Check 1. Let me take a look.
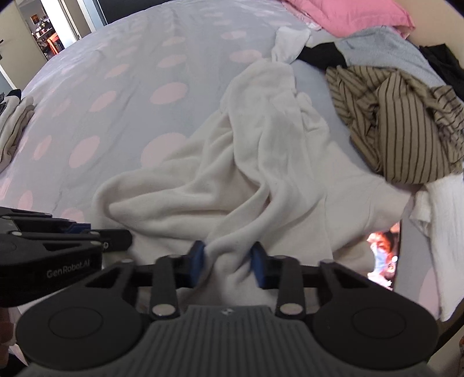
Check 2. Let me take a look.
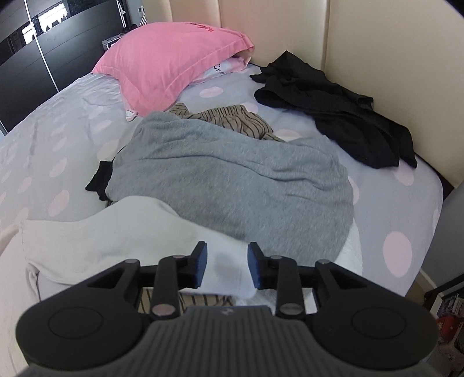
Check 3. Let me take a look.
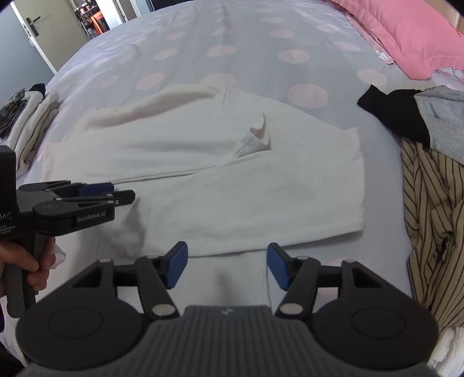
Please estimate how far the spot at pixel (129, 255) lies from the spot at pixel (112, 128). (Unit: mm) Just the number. 272
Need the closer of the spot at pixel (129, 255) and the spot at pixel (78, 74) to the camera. spot at pixel (129, 255)
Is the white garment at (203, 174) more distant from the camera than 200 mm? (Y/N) Y
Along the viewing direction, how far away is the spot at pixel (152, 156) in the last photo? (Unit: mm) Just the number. 324
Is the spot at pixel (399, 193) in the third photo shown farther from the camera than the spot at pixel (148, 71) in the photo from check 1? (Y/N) N
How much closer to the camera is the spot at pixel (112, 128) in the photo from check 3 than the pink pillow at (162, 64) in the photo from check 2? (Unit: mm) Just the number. 188
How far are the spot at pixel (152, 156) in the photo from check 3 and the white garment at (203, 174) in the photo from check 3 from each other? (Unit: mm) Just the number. 95
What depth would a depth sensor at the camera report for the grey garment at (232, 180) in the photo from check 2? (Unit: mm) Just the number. 278
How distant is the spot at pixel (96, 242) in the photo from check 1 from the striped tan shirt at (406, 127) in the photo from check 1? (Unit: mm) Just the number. 329
